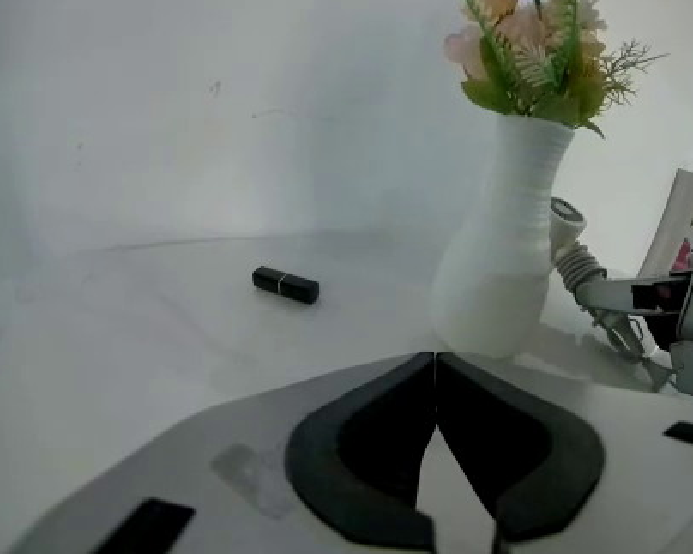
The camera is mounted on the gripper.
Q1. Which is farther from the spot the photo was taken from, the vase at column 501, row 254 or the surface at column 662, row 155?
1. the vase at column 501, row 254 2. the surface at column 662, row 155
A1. 2

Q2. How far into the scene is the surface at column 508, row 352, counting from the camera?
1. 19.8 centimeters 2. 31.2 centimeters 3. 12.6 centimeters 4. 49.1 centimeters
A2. 1

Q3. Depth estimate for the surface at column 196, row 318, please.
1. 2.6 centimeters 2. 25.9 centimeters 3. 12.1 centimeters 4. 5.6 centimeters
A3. 2

